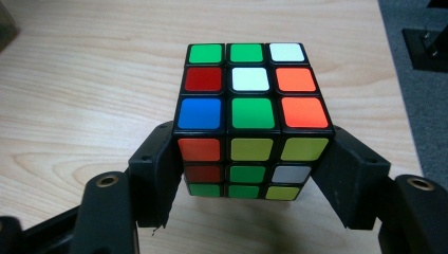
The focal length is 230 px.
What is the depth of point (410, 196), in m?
0.057
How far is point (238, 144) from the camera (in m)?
0.076
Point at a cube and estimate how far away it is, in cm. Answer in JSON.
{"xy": [254, 130], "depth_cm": 7.3}
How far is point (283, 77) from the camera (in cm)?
8.5
